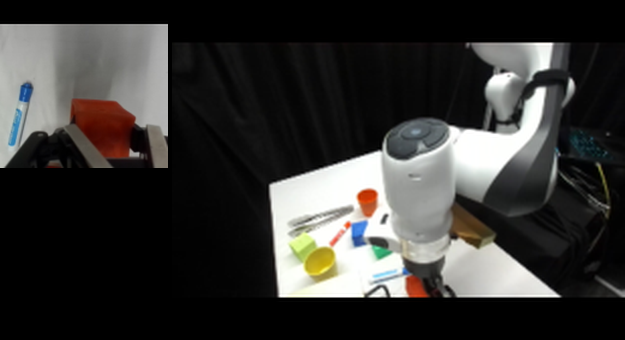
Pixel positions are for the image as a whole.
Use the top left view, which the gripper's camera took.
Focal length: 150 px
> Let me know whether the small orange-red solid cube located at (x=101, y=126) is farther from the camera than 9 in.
No.
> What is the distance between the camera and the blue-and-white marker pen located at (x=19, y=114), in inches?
8.8 in.
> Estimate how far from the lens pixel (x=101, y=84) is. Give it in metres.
0.250 m.
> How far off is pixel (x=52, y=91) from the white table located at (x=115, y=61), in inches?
4.5 in.
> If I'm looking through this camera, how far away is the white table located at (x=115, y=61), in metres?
0.248 m.
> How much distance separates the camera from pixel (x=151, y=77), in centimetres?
25.9 cm.
